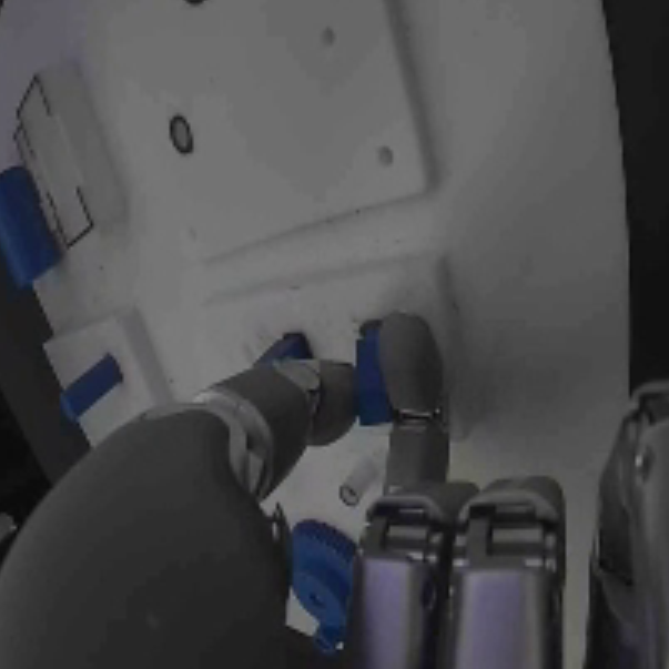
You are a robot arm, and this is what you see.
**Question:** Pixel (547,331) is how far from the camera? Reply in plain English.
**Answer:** Pixel (547,331) sits about 12.2 cm away.

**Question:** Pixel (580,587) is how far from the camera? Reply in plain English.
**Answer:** Pixel (580,587) sits about 14.5 cm away.

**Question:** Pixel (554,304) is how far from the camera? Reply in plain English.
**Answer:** Pixel (554,304) sits about 11.9 cm away.

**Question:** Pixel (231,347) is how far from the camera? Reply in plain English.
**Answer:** Pixel (231,347) sits about 19.2 cm away.

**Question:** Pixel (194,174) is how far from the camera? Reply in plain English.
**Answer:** Pixel (194,174) sits about 16.5 cm away.

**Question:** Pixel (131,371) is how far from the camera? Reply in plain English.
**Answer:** Pixel (131,371) sits about 24.7 cm away.

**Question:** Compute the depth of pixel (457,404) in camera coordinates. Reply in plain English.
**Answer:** Approximately 14.0 cm.

